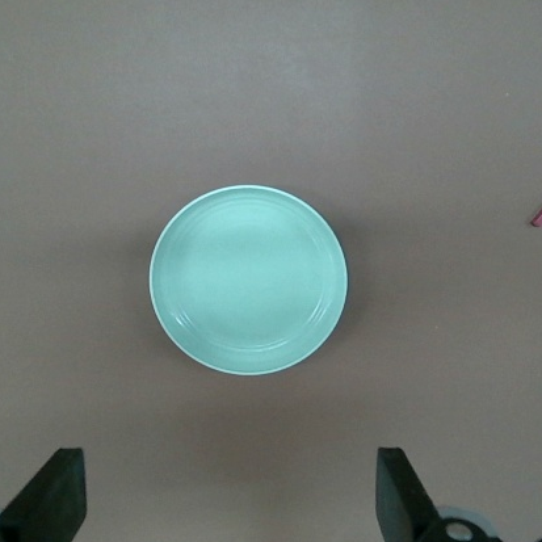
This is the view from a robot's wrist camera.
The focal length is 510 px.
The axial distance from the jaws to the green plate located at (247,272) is 36.6 cm.
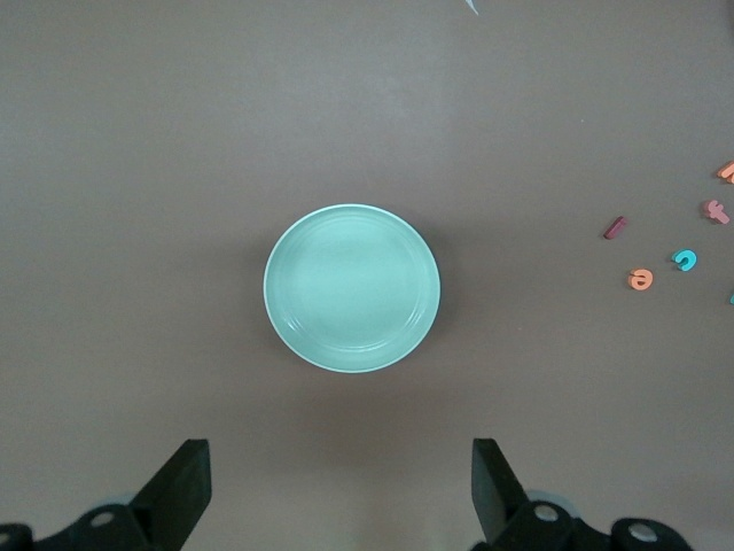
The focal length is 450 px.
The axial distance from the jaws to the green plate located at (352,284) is 35.6 cm.
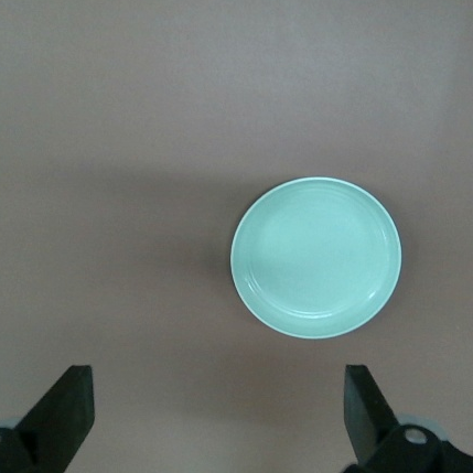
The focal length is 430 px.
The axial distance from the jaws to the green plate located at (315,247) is 35.0 cm.
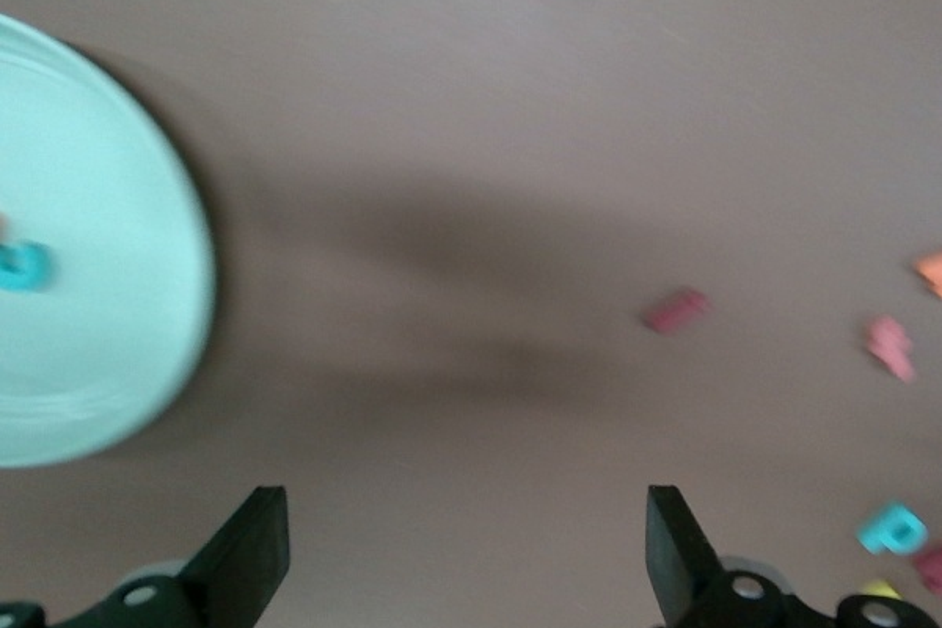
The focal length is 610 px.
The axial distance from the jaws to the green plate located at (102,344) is 11.9 cm.
